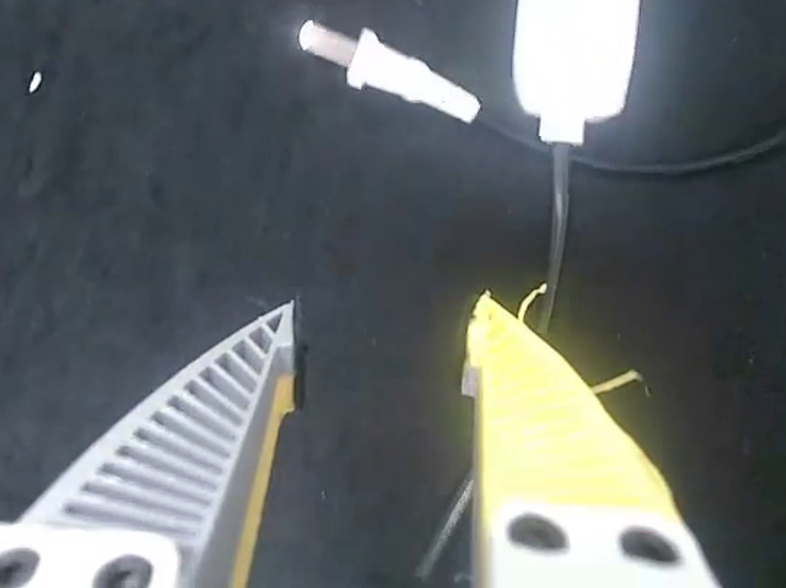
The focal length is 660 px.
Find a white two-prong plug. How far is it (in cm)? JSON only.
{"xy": [387, 67], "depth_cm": 20.0}
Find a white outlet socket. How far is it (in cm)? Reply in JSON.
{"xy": [580, 21], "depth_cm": 18.4}
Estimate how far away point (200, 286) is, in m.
0.199
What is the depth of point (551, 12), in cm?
18.5
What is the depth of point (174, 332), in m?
0.198
